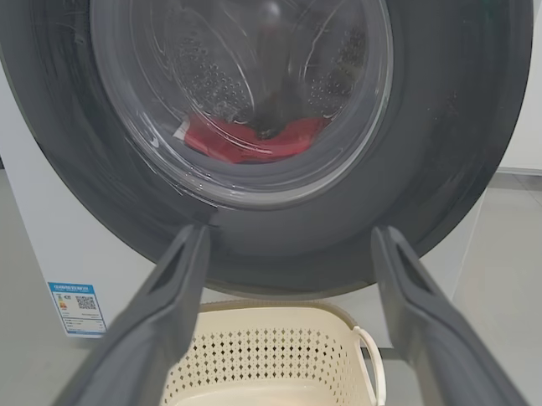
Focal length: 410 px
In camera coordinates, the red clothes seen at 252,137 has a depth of 512mm.
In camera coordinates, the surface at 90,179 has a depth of 470mm.
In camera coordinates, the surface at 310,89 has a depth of 479mm.
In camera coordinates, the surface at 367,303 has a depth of 580mm.
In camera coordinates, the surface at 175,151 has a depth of 495mm.
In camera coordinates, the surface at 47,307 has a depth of 760mm.
